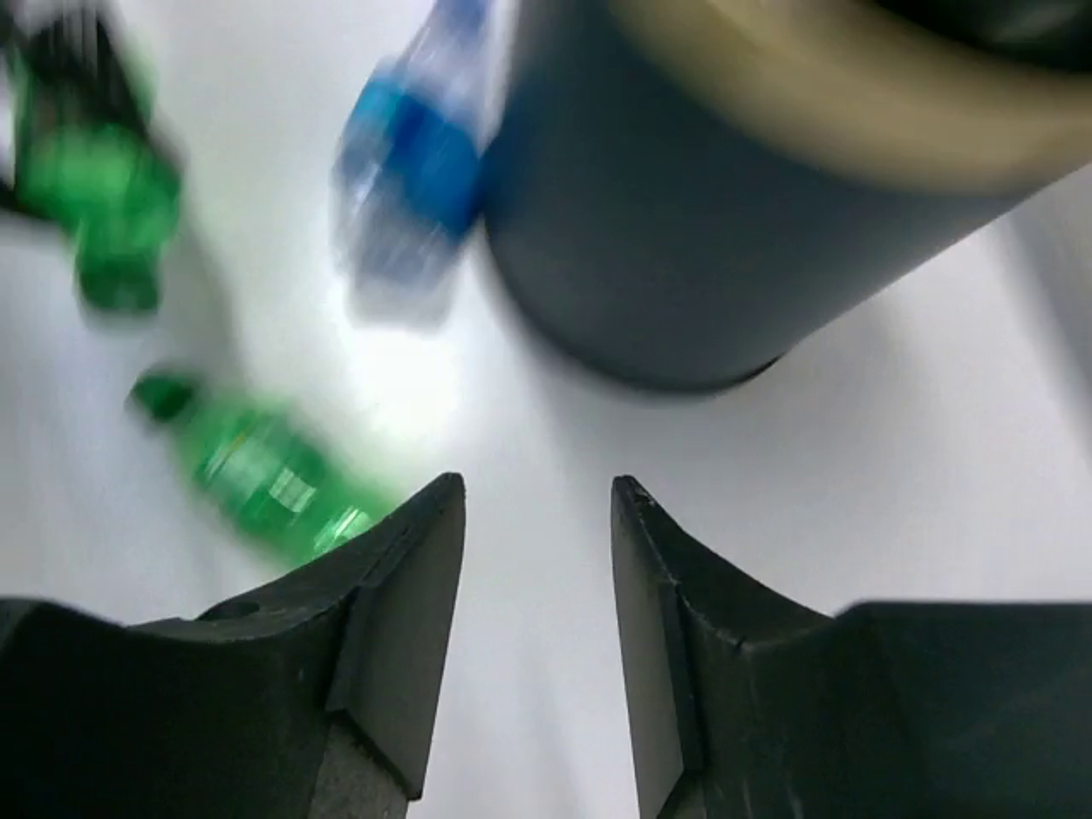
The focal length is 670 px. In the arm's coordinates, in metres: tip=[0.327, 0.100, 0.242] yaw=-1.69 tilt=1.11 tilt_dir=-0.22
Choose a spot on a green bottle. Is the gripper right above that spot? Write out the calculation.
Green bottle: pixel (241, 451)
Going straight down, the gripper lands at: (468, 532)
Error right in the picture ≈ -0.110 m
Error up in the picture ≈ 0.033 m
Picture right, in the arm's axes = (cos(yaw), sin(yaw)) = (cos(-1.69), sin(-1.69)) = (-0.119, -0.993)
Picture up, in the arm's axes = (-sin(yaw), cos(yaw)) = (0.993, -0.119)
Move = error right × picture right + error up × picture up = -0.110 × (-0.119, -0.993) + 0.033 × (0.993, -0.119) = (0.046, 0.105) m
New position = tip + move = (0.327, 0.100) + (0.046, 0.105) = (0.373, 0.205) m
Length of the move = √(0.046² + 0.105²) = 0.115 m
Lined up (within 0.02 m)? 0.115 ≥ 0.02, so no
